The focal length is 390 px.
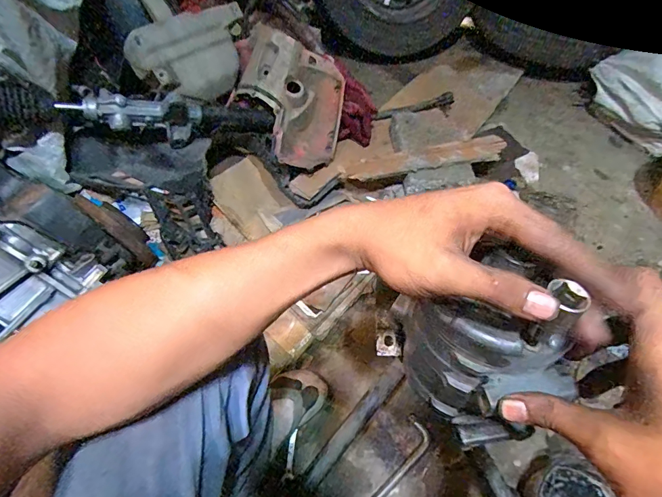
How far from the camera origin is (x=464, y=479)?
0.680 m

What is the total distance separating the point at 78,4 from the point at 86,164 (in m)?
0.314

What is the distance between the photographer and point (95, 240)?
0.612 metres

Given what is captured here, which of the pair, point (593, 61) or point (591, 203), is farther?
point (593, 61)

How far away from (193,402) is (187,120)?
747mm

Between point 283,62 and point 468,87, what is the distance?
62.1 cm

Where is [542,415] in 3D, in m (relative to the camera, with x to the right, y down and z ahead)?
(0.125, 0.099, 0.231)

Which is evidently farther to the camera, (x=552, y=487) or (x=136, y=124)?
(x=136, y=124)

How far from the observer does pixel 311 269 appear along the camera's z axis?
0.251 m

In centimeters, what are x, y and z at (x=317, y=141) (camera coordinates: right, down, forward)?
(-3.6, -27.3, 100.1)

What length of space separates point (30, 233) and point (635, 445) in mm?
689

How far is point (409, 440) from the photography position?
0.717m

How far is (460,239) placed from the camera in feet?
0.721

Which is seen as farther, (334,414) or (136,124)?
(136,124)

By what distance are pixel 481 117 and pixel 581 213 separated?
38.9 cm

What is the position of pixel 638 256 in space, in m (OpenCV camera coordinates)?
(0.720, 0.020, 0.913)

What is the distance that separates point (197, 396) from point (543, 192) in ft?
3.296

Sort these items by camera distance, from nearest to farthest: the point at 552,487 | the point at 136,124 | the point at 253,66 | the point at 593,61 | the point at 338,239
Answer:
1. the point at 338,239
2. the point at 552,487
3. the point at 136,124
4. the point at 253,66
5. the point at 593,61

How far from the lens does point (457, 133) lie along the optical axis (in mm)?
1060

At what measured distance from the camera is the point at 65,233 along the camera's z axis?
22.57 inches

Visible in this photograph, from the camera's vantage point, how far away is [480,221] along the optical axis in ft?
0.707

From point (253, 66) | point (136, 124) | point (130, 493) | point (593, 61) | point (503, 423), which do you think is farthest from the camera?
point (593, 61)

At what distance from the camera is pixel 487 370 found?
10.05 inches
